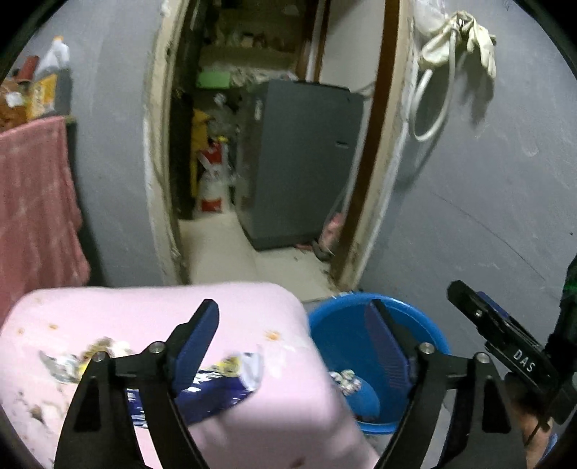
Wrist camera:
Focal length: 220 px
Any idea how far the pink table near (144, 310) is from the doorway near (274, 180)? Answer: 83.8 cm
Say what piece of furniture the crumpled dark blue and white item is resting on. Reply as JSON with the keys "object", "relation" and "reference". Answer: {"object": "crumpled dark blue and white item", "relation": "on", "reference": "table"}
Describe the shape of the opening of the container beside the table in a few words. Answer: Round
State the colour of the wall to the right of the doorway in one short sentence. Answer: The wall is grey.
